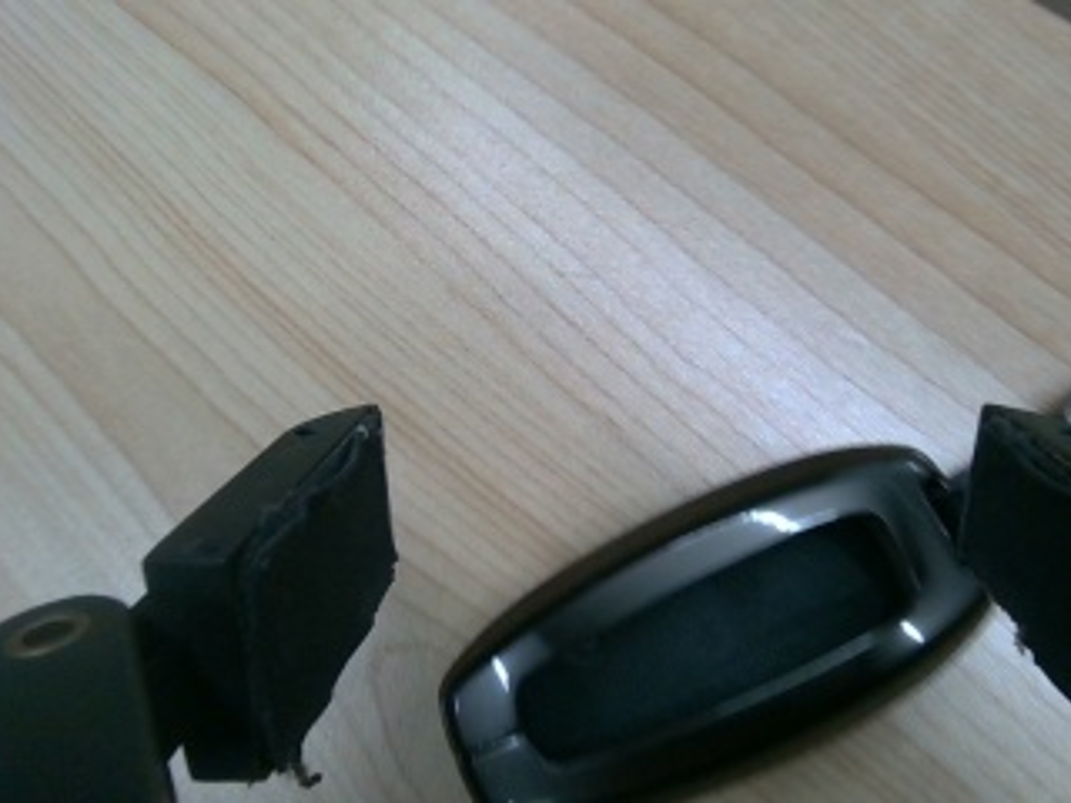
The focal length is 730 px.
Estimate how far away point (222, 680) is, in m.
0.06
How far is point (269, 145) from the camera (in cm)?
15.5
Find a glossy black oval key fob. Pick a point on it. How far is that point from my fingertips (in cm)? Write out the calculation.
Where the fingertips would meet: at (668, 443), depth ≈ 11.2 cm
Glossy black oval key fob: at (751, 610), depth ≈ 11.2 cm
Ahead = object depth - fingertip depth = 11.2 - 11.2 = 0.0 cm
Right of the fingertips ≈ 1.3 cm
Down from the fingertips ≈ 2.6 cm
Distance = sqrt(ahead^2 + right^2 + down^2) = sqrt(0.0^2 + 1.3^2 + 2.6^2) = 2.9 cm
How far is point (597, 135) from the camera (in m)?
0.15
